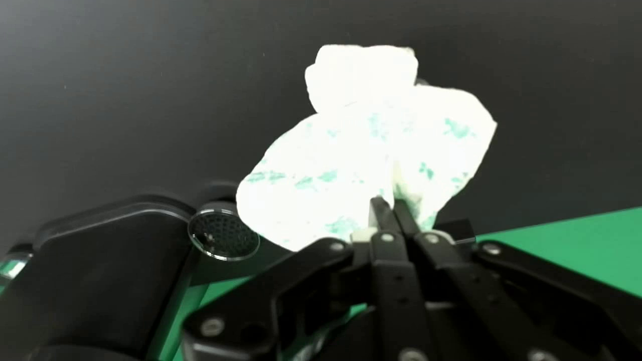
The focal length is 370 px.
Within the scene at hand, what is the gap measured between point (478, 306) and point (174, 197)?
440 mm

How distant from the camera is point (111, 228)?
1.530 feet

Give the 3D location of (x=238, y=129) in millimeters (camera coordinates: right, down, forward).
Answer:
(-91, -57, 398)

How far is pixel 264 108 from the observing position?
0.379m

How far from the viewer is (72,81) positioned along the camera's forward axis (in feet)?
1.221

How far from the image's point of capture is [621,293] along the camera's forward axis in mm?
100

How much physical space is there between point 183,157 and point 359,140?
12.19 inches

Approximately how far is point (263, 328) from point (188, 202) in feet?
1.358

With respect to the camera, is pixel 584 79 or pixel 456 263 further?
pixel 584 79

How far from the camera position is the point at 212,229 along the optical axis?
1.484 ft

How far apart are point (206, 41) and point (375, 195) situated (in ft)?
0.837

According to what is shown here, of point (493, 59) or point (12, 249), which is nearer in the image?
point (493, 59)

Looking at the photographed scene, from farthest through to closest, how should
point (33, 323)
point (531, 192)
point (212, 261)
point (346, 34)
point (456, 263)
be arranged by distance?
point (212, 261) → point (531, 192) → point (33, 323) → point (346, 34) → point (456, 263)

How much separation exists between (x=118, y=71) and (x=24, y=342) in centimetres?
27.3

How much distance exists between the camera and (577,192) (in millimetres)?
430

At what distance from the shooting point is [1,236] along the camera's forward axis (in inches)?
20.90

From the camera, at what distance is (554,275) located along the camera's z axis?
10.7 cm

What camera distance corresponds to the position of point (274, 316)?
9.1 centimetres

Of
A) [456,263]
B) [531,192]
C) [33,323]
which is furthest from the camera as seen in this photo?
[531,192]

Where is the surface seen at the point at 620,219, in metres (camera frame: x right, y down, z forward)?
(0.407, 0.051, 0.503)

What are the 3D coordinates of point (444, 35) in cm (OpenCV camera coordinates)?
(10.7, -13.0, 32.6)

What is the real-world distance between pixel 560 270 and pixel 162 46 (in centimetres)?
35.8

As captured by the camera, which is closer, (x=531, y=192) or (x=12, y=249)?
(x=531, y=192)
